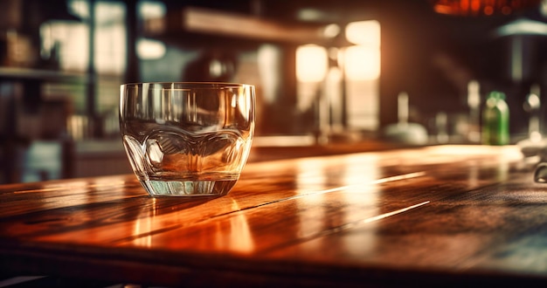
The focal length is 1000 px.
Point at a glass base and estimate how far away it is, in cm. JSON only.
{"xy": [188, 188], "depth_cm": 66.7}
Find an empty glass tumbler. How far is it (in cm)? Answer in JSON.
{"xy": [186, 134], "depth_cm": 66.2}
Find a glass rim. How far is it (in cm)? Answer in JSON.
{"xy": [190, 85], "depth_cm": 65.7}
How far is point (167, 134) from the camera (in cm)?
66.0
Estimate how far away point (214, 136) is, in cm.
66.6
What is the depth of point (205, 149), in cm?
66.9
